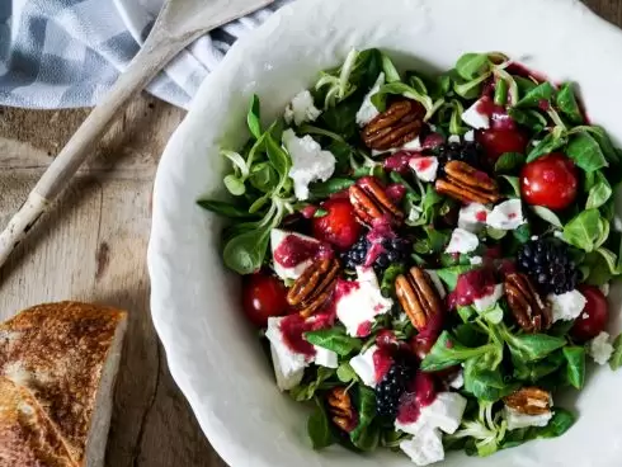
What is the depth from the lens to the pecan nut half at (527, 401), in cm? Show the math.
Edges: (504, 401), (551, 401)
True size across the view: about 2.4 cm
Size in pixels = 551 - 504 = 47 px
Focal length: about 1300 px
Distance from the camera = focal length * true size / size in pixels = 1300 * 2.4 / 47 = 66.4 cm
